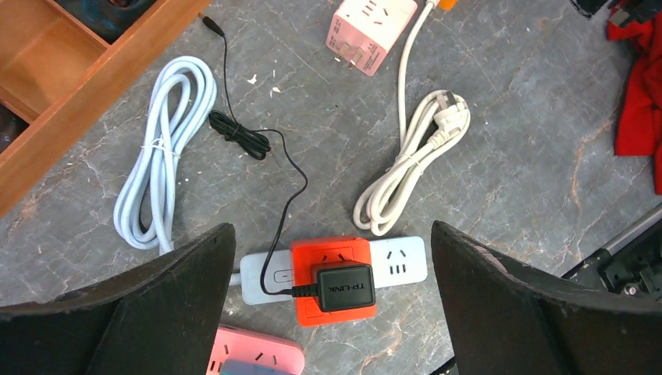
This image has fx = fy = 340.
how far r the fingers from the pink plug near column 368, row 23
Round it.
23cm
